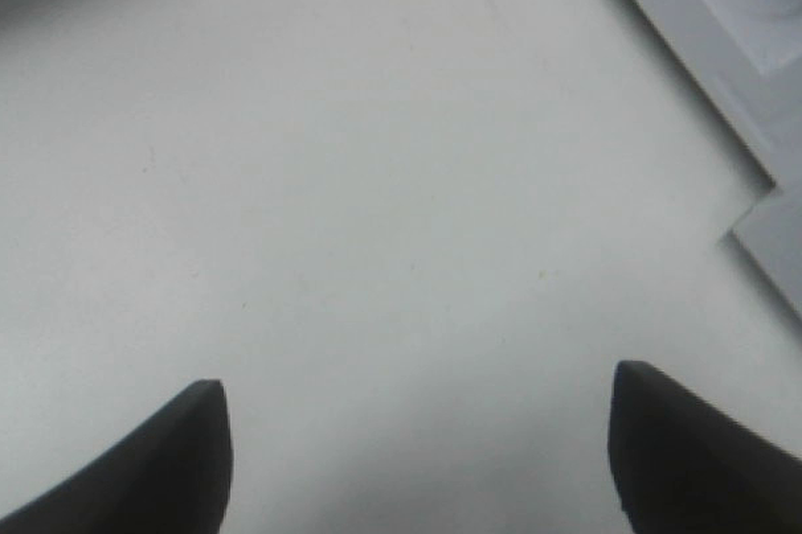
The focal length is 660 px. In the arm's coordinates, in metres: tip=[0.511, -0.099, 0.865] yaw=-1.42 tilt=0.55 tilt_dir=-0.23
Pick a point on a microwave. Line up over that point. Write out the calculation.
Microwave: at (728, 44)
Going straight down, the gripper lands at: (324, 377)
Error right in the picture: about 0.135 m
Error up in the picture: about 0.119 m
Picture right, in the arm's axes = (cos(yaw), sin(yaw)) = (cos(-1.42), sin(-1.42)) = (0.150, -0.989)
Picture up, in the arm's axes = (-sin(yaw), cos(yaw)) = (0.989, 0.150)
Move = error right * picture right + error up * picture up = 0.135 * (0.150, -0.989) + 0.119 * (0.989, 0.150) = (0.138, -0.116) m
New position = tip + move = (0.511, -0.099) + (0.138, -0.116) = (0.649, -0.215) m
Length of the move = sqrt(0.138^2 + (-0.116)^2) = 0.180 m
Lined up to begin with (within 0.02 m)? 0.180 >= 0.02, so no
